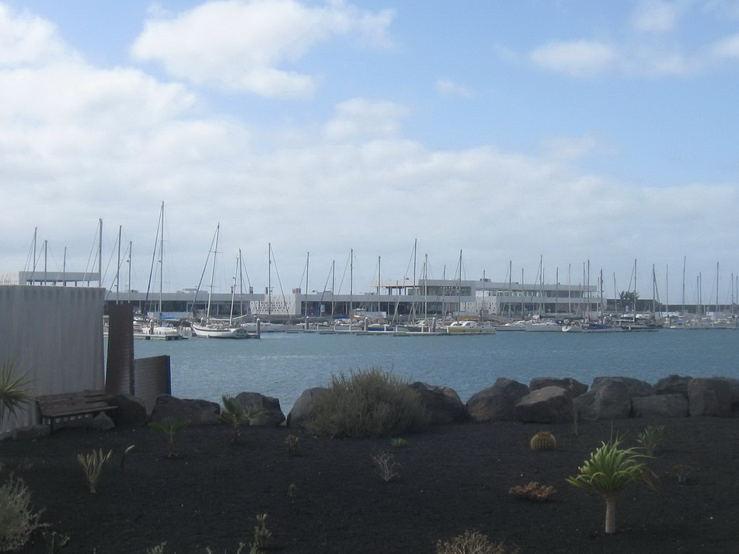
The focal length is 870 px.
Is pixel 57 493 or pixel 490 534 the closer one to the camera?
pixel 490 534

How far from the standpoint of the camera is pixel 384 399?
1395 cm

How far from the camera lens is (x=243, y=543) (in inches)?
274

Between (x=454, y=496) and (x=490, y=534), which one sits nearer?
(x=490, y=534)

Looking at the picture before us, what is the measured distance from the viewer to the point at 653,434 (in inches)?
468

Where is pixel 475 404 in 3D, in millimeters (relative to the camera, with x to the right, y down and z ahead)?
(1888, 2279, 15414)

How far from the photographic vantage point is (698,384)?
49.4ft

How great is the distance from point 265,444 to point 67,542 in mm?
5507

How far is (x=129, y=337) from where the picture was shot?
16.1 m

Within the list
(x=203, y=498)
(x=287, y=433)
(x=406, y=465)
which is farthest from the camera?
(x=287, y=433)

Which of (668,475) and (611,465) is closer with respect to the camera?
(611,465)

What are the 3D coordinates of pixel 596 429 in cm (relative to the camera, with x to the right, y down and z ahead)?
(361, 243, 1367)

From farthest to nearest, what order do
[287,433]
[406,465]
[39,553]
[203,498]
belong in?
1. [287,433]
2. [406,465]
3. [203,498]
4. [39,553]

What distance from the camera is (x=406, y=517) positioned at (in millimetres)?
8218

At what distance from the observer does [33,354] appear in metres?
14.1

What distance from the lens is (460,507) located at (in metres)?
8.61

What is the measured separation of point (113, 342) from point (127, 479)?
6.34m

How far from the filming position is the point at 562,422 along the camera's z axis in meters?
14.6

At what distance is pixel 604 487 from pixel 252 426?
785 cm

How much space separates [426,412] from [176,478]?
5.45 m

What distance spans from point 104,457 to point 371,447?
3653mm

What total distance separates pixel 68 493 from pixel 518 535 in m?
4.65

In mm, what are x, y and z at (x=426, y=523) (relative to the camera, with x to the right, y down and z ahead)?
(527, 2281, 8000)
